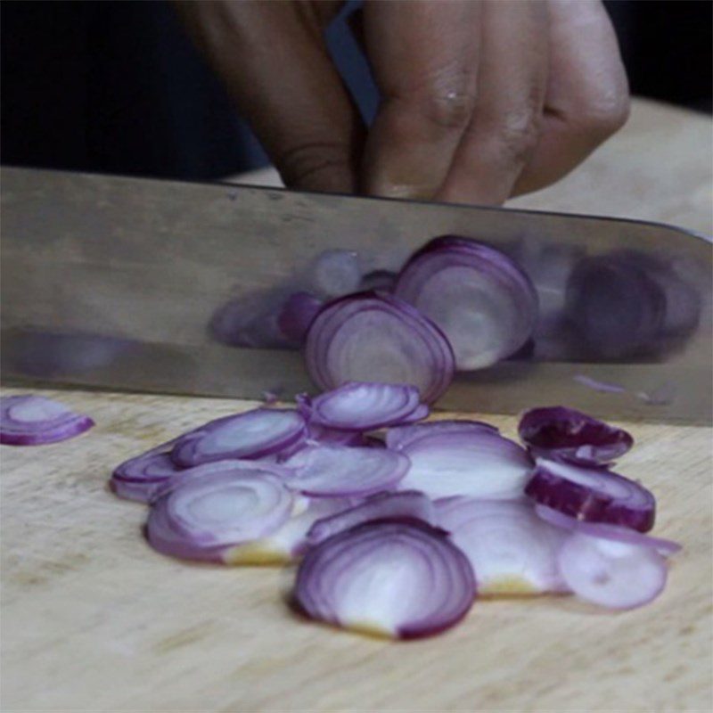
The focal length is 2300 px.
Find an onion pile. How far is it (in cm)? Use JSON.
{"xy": [405, 506], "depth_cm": 49.6}
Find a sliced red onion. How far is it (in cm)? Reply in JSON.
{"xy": [386, 581], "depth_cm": 47.3}
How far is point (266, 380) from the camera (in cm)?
58.3
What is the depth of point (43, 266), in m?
0.588
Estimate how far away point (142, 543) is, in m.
0.504
